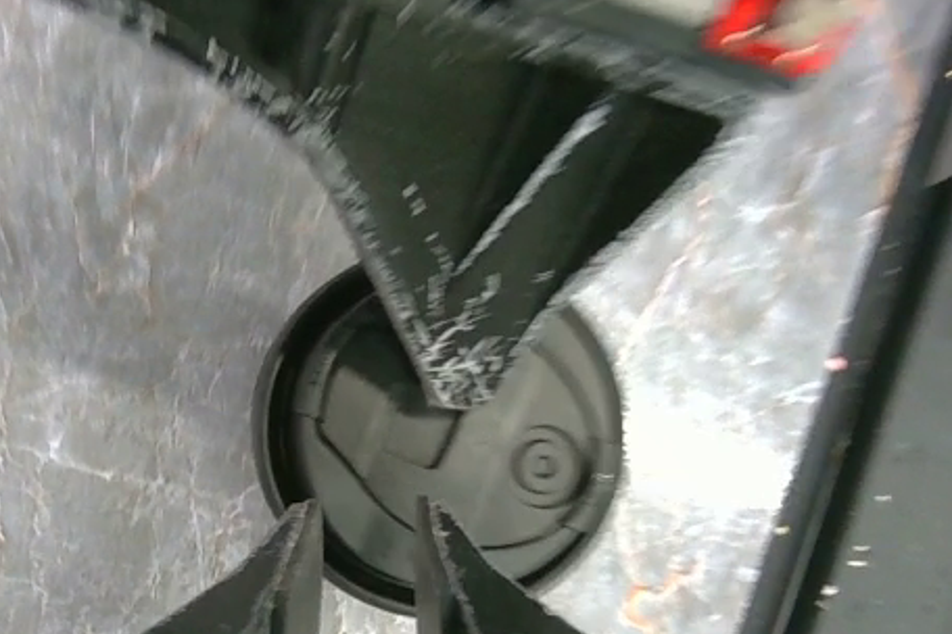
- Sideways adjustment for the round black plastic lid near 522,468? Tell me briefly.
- Just about 3.4 cm to the right.
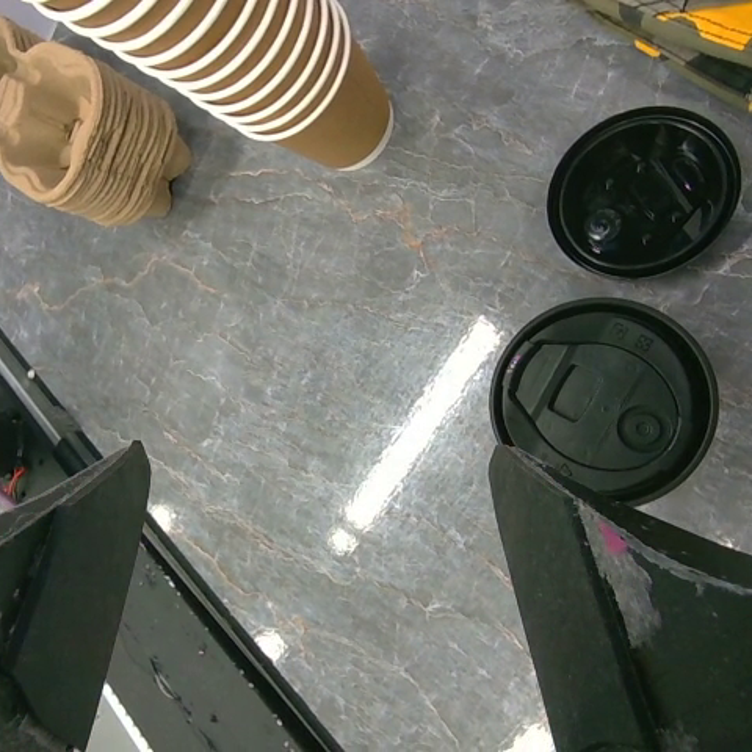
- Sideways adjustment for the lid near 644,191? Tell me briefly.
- Just about 17.4 cm to the right.
